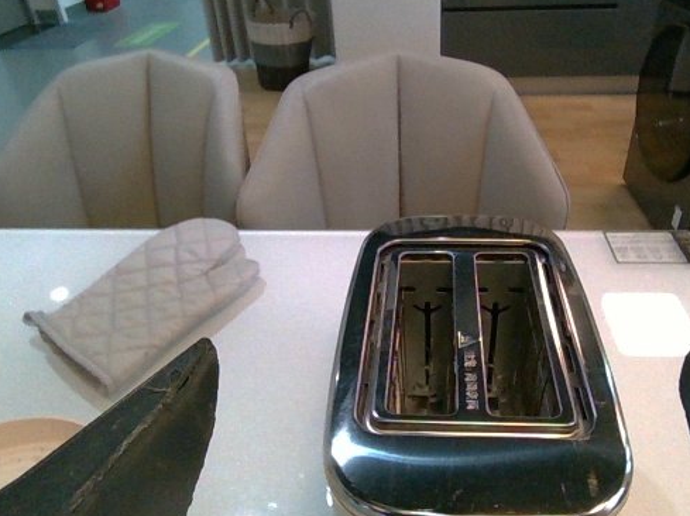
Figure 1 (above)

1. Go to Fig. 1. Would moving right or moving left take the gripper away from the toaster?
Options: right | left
left
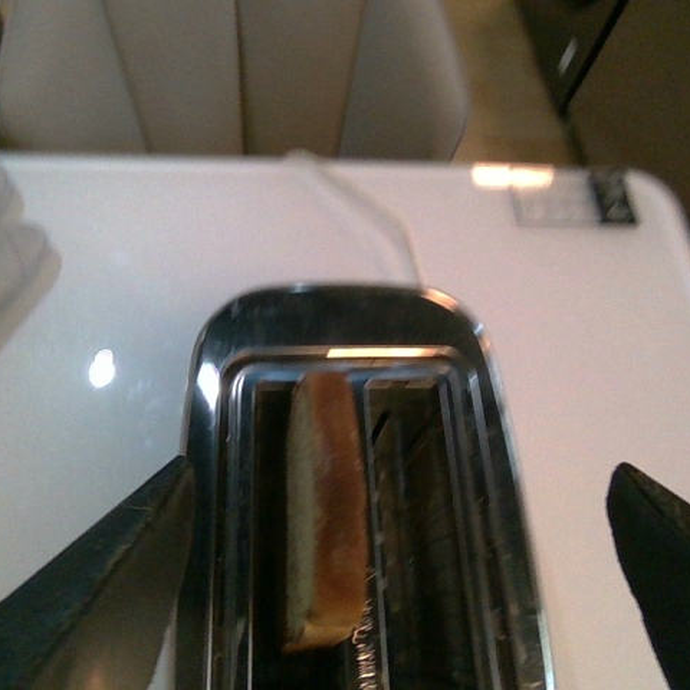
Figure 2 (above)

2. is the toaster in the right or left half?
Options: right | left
left
